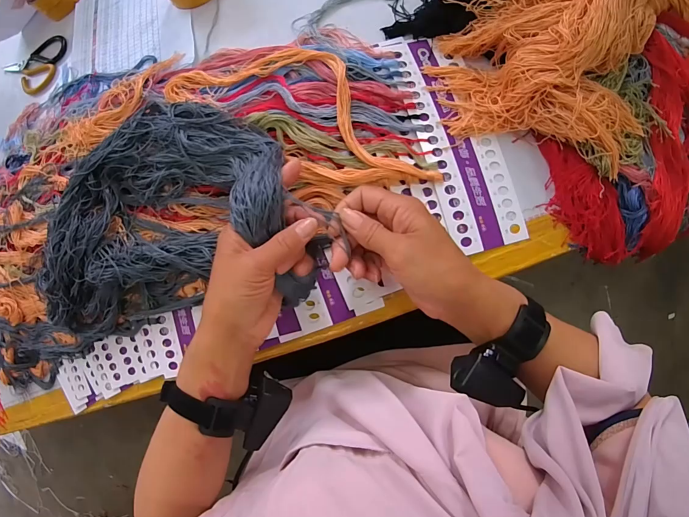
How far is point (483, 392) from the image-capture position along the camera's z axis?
10.78 inches

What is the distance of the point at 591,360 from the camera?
26.3cm

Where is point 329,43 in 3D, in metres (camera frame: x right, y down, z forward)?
(-0.012, -0.240, 0.366)

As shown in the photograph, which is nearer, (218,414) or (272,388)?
(218,414)

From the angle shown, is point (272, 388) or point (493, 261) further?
point (493, 261)

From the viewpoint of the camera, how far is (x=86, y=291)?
0.359 m

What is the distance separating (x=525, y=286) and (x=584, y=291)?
212 mm

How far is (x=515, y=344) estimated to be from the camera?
27.2cm

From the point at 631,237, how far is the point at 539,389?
0.706ft

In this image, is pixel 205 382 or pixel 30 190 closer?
pixel 205 382

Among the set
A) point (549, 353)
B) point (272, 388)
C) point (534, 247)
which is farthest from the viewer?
point (534, 247)

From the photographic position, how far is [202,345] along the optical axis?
271 mm

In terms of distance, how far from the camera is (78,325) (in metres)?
0.364

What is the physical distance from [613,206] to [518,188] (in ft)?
0.366

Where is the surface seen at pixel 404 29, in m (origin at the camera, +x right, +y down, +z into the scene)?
(0.073, -0.265, 0.369)

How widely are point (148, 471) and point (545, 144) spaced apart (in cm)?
50.3

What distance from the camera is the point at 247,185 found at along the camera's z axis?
0.967 ft

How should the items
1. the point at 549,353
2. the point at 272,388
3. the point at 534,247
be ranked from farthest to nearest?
the point at 534,247, the point at 272,388, the point at 549,353

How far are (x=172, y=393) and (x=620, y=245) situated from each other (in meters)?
0.469

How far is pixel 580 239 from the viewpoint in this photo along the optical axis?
344 mm

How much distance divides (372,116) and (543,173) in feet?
0.632

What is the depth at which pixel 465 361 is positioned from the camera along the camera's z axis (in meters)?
0.280

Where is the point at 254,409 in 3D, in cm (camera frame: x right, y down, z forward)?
(-8.0, 13.4, 30.8)
